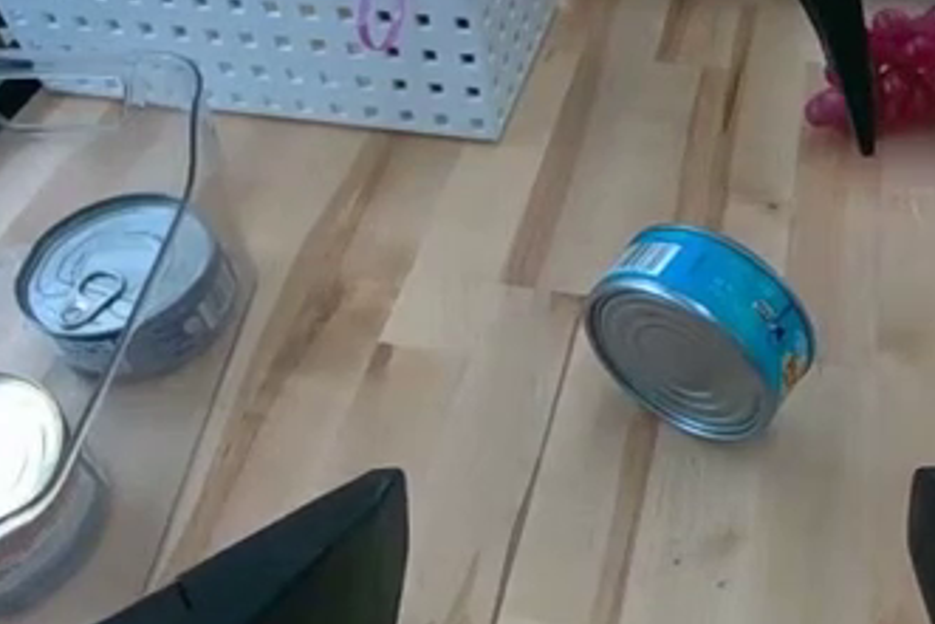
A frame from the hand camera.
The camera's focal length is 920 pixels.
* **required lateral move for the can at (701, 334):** right
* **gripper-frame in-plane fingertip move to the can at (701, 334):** right by 3.1 centimeters, down by 5.2 centimeters
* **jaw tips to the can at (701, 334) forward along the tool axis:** 20.5 centimeters
